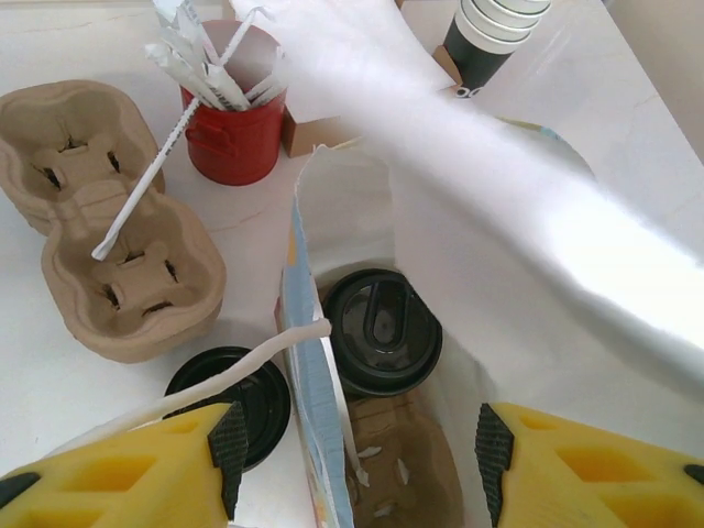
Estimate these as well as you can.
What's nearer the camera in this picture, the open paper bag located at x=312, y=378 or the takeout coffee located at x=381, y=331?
the open paper bag

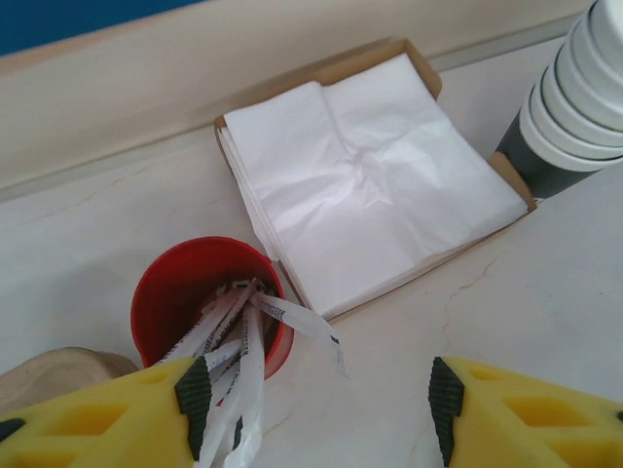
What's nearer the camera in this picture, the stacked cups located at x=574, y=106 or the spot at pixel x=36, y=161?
the stacked cups located at x=574, y=106

